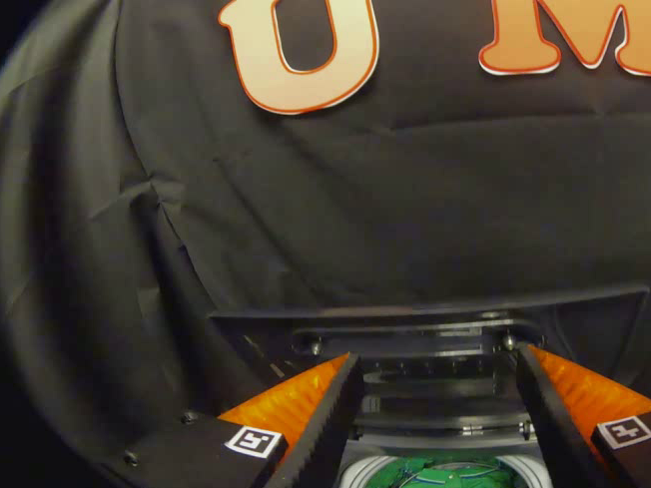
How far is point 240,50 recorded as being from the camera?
0.481 metres

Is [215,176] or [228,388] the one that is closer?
[215,176]

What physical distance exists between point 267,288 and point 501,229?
1.917 feet

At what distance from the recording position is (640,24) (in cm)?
17.2

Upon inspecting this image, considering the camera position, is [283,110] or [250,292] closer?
[283,110]

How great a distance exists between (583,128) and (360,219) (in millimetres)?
425

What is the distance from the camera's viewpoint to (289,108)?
0.514 metres

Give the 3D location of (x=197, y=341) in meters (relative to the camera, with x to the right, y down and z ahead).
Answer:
(-0.356, 0.284, 0.750)

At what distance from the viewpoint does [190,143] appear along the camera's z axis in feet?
2.061

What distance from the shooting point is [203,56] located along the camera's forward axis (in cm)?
52.1

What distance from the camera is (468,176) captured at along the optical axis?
17.96 inches

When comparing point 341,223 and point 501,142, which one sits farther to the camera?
point 341,223

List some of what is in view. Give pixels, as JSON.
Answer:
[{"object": "lid", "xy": [428, 325]}]

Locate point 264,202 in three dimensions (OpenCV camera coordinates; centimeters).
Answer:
(-13.4, -9.7, 67.1)

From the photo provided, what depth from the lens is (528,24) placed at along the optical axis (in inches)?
10.73

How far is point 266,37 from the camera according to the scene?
1.468 feet

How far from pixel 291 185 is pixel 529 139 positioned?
0.436 m

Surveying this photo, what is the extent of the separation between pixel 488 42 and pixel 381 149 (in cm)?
25.7
